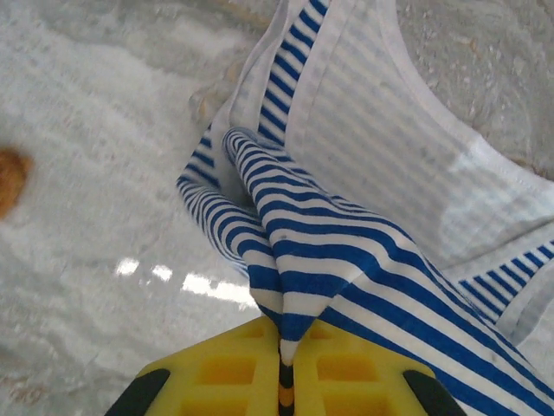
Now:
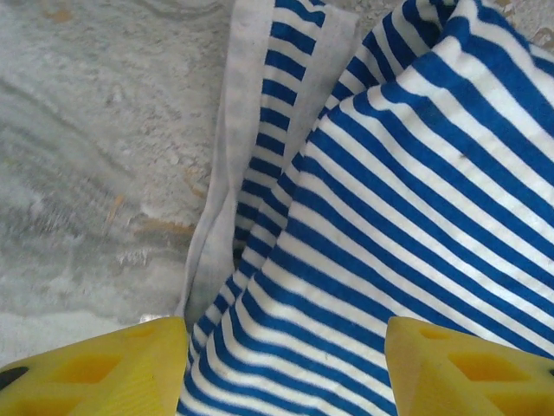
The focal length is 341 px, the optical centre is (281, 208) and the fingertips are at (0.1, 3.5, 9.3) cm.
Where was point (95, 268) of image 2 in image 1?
[136, 13]
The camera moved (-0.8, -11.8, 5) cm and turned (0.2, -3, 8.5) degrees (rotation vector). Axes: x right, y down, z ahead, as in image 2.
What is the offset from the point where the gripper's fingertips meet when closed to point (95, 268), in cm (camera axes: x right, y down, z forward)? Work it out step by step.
In image 1: (136, 13)
Lens distortion: small
Corrected for the turn = (136, 13) rotated by (-0.2, 3, -8.5) degrees = (131, 41)
Parallax in y = 41 - 268 = -227 px
Pixels from centre = 41 - 208 = -167 px
Depth = (focal length · move down - pixels from centre · move ahead) / parallax = (341 · (-11.8) - (-167) · 5) / (-227) = (-4023.8 - (-835)) / (-227) = -3188.8 / (-227) = 14.0 cm
Right of the camera = (x - centre x) · depth / focal length = (95 - 281) · 14.0 / 341 = -7.6 cm
Down from the camera = (y - centre y) · depth / focal length = (268 - 208) · 14.0 / 341 = 2.5 cm
Offset = (right, down, depth) - fingertips = (-7.6, 2.5, 14.0) - (0.1, 3.5, 9.3) = (-7.7, -1.0, 4.7) cm
Would the fingertips close on that exact spot? no
